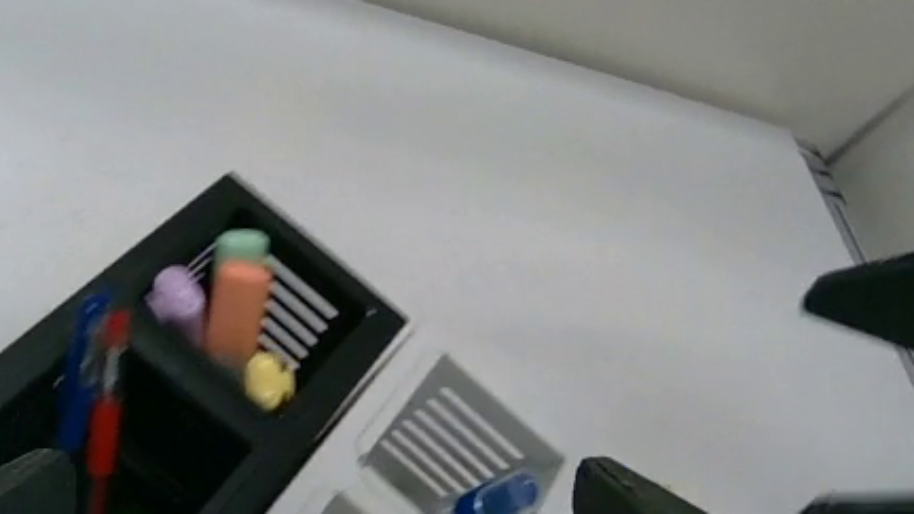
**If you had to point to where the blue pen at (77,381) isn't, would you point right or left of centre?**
right

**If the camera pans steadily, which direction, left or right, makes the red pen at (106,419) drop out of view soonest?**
right

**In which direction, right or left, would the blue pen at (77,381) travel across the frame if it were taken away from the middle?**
left

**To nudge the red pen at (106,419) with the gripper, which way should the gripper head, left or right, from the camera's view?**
left

